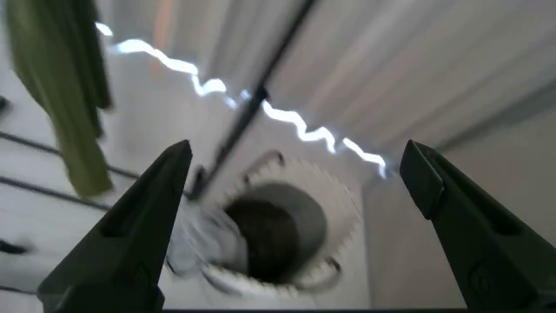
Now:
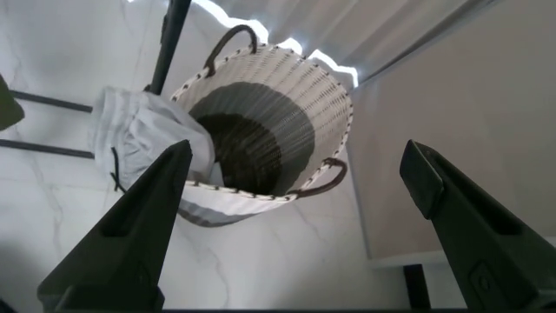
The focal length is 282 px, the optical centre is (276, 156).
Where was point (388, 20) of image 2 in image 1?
[411, 124]
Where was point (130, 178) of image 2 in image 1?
[178, 265]
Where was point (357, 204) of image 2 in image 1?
[370, 291]
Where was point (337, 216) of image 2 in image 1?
[348, 300]
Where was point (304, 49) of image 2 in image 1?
[335, 139]
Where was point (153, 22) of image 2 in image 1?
[212, 114]
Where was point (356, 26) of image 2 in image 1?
[382, 126]
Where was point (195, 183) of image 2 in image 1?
[220, 268]
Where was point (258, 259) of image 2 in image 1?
out of view
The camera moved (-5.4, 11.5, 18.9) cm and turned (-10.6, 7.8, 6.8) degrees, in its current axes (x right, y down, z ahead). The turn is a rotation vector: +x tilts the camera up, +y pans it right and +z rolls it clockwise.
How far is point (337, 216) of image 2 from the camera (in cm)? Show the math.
Match in image 1: (348, 300)
Lens distortion: small
Without the rotation = (348, 300) rotated by (10.6, -7.8, -6.8) degrees = (317, 230)
Disparity in x = 317 - 337 = -20 px
Pixels from centre = 317 - 276 = 41 px
Depth = (focal length × move right - pixels from centre × move ahead) / disparity = (282 × (-5.4) - 41 × 18.9) / (-20) = (-1522.8 - 774.9) / (-20) = -2297.7 / (-20) = 114.9 cm
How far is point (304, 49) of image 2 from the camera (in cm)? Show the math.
Match in image 1: (335, 139)
Lens distortion: small
Without the rotation = (335, 139) rotated by (10.6, -7.8, -6.8) degrees = (291, 82)
Disparity in y = 82 - 49 = 33 px
Pixels from centre = 82 - 156 = -74 px
Depth = (focal length × move down - pixels from centre × move ahead) / disparity = (282 × 11.5 - (-74) × 18.9) / 33 = (3243 - (-1398.6)) / 33 = 4641.6 / 33 = 140.7 cm
